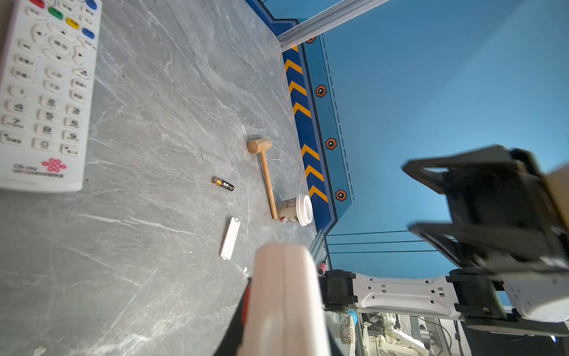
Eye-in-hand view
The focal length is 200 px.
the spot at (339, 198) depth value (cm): 80.8
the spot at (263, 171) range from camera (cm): 47.4
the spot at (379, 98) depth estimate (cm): 70.8
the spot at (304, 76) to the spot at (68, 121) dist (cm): 77.2
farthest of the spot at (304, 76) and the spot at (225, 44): spot at (304, 76)
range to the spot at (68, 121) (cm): 15.7
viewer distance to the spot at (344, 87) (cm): 75.0
